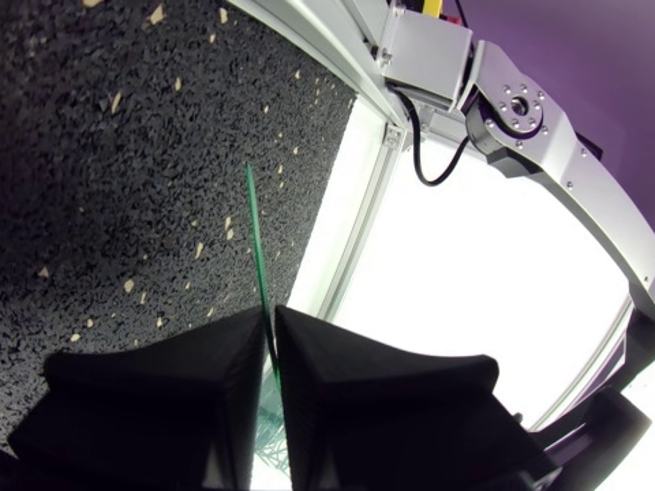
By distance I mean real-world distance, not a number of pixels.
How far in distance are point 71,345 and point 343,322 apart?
71.7cm

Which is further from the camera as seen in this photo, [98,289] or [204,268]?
[204,268]

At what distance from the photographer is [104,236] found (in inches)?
2.87

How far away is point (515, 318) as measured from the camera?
62.2cm

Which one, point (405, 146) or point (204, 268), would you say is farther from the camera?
point (405, 146)

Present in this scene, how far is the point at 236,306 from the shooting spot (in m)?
0.195

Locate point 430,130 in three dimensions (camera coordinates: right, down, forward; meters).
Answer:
(0.203, -0.214, 0.541)

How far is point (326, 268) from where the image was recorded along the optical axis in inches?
21.68

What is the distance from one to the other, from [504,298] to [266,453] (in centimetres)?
57.5

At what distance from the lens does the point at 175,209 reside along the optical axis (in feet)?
0.328

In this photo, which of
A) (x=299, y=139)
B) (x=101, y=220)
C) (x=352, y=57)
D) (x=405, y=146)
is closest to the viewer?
(x=101, y=220)

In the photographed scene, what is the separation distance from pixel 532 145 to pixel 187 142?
206 millimetres

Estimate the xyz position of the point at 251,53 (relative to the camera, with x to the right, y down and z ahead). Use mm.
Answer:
(-26, -73, 99)

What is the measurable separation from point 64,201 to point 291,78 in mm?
117

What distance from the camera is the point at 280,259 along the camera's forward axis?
239mm

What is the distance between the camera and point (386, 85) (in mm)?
216

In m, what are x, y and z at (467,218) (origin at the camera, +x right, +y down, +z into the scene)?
(0.296, -0.051, 0.604)

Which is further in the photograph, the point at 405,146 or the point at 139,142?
the point at 405,146

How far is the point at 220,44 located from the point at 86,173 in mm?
60

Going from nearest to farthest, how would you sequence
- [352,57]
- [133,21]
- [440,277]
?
[133,21]
[352,57]
[440,277]

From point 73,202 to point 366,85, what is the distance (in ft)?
0.658

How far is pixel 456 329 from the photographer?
67.4 centimetres

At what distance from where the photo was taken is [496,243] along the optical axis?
1.960ft
